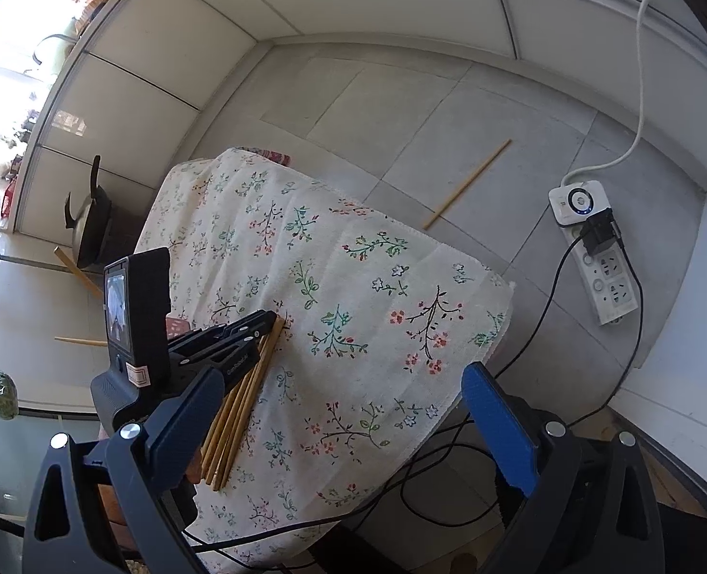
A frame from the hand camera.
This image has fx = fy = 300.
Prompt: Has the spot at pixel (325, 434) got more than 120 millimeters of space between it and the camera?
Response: Yes

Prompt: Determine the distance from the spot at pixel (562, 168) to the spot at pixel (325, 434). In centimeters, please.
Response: 51.7 centimeters

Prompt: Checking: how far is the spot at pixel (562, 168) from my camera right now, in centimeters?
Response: 37.7 centimeters

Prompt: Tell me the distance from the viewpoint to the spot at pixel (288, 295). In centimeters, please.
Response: 27.5 centimeters

